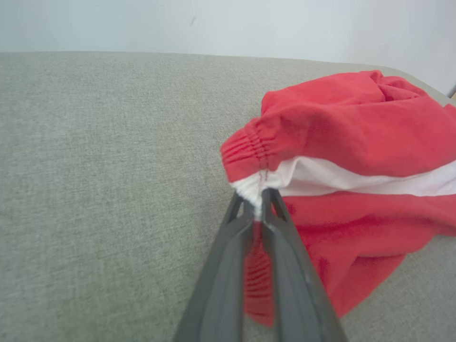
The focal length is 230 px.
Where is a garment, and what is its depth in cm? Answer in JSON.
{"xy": [373, 165], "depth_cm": 12.1}
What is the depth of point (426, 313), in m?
0.139
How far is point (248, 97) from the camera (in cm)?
25.2
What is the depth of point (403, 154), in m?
0.130
